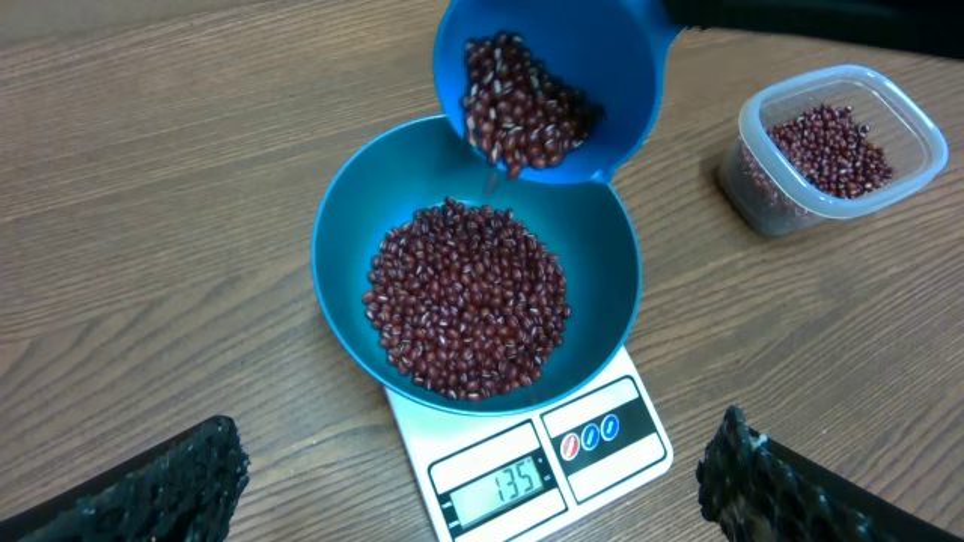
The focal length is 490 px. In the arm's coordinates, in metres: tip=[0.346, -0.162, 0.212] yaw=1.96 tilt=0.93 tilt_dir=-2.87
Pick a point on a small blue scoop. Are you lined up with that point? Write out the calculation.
Small blue scoop: at (615, 76)
Where the gripper would land, going straight down: (426, 489)
Gap right in the picture ≈ 0.053 m
Gap up in the picture ≈ 0.135 m
Picture right, in the arm's axes = (cos(yaw), sin(yaw)) = (cos(1.96), sin(1.96)) = (-0.379, 0.925)
Picture up, in the arm's axes = (-sin(yaw), cos(yaw)) = (-0.925, -0.379)
Move = gap right × picture right + gap up × picture up = 0.053 × (-0.379, 0.925) + 0.135 × (-0.925, -0.379) = (-0.145, -0.002) m
Target = tip + move = (0.346, -0.162) + (-0.145, -0.002) = (0.201, -0.164) m
Distance to move = √((-0.145)² + (-0.002)²) = 0.145 m
Lined up (within 0.02 m)? 0.145 ≥ 0.02, so no
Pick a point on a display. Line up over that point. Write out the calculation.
Display: at (505, 482)
Where the gripper would land, going straight down: (426, 489)
Gap right in the picture ≈ 0.045 m
Gap up in the picture ≈ 0.004 m
Picture right, in the arm's axes = (cos(yaw), sin(yaw)) = (cos(1.96), sin(1.96)) = (-0.379, 0.925)
Picture up, in the arm's axes = (-sin(yaw), cos(yaw)) = (-0.925, -0.379)
Move = gap right × picture right + gap up × picture up = 0.045 × (-0.379, 0.925) + 0.004 × (-0.925, -0.379) = (-0.021, 0.040) m
Target = tip + move = (0.346, -0.162) + (-0.021, 0.040) = (0.325, -0.122) m
Distance to move = √((-0.021)² + 0.040²) = 0.045 m
Lined up before the move (within 0.02 m)? 0.045 ≥ 0.02, so no
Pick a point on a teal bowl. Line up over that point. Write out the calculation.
Teal bowl: at (339, 258)
Where the gripper would land, going straight down: (426, 489)
Gap right in the picture ≈ -0.056 m
Gap up in the picture ≈ 0.111 m
Picture right, in the arm's axes = (cos(yaw), sin(yaw)) = (cos(1.96), sin(1.96)) = (-0.379, 0.925)
Picture up, in the arm's axes = (-sin(yaw), cos(yaw)) = (-0.925, -0.379)
Move = gap right × picture right + gap up × picture up = -0.056 × (-0.379, 0.925) + 0.111 × (-0.925, -0.379) = (-0.081, -0.094) m
Target = tip + move = (0.346, -0.162) + (-0.081, -0.094) = (0.265, -0.256) m
Distance to move = √((-0.081)² + (-0.094)²) = 0.124 m
Lined up before the move (within 0.02 m)? 0.124 ≥ 0.02, so no
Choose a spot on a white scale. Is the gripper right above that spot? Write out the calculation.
White scale: at (604, 429)
Where the gripper would land, going straight down: (426, 489)
Gap right in the picture ≈ 0.107 m
Gap up in the picture ≈ 0.035 m
Picture right, in the arm's axes = (cos(yaw), sin(yaw)) = (cos(1.96), sin(1.96)) = (-0.379, 0.925)
Picture up, in the arm's axes = (-sin(yaw), cos(yaw)) = (-0.925, -0.379)
Move = gap right × picture right + gap up × picture up = 0.107 × (-0.379, 0.925) + 0.035 × (-0.925, -0.379) = (-0.073, 0.086) m
Target = tip + move = (0.346, -0.162) + (-0.073, 0.086) = (0.273, -0.076) m
Distance to move = √((-0.073)² + 0.086²) = 0.113 m
Lined up (within 0.02 m)? 0.113 ≥ 0.02, so no
